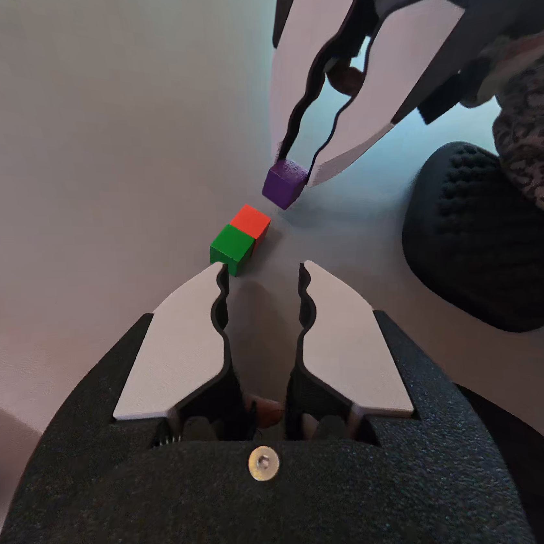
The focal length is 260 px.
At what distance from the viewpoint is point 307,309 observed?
10.3cm

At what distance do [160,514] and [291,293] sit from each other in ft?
0.453

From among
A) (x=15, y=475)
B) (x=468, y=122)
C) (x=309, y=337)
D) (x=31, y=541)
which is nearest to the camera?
(x=31, y=541)

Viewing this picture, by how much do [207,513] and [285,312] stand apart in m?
0.127

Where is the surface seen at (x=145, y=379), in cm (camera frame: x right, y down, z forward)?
(-3.4, 2.9, 6.8)

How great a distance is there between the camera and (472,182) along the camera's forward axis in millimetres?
237

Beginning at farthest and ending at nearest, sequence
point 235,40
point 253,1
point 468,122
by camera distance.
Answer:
point 253,1 → point 468,122 → point 235,40

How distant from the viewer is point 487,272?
19.4 cm

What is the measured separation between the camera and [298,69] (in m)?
0.136

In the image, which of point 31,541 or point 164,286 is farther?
point 164,286

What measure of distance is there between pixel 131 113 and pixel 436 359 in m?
0.294

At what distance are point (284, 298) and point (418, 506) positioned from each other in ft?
0.428

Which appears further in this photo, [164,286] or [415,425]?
[164,286]

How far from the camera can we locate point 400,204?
236 mm

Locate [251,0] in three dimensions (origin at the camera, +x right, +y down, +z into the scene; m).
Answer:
(-0.027, -0.343, 0.347)

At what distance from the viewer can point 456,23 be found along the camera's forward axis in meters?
0.108

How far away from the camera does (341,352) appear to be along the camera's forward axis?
0.253 feet

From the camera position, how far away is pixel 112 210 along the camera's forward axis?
0.561 ft

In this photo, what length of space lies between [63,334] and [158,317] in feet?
0.275

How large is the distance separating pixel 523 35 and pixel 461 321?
0.534 feet

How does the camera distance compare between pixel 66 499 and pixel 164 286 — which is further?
pixel 164 286

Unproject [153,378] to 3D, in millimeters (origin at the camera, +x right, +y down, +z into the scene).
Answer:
(-32, 29, 68)

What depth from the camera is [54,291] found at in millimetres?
141
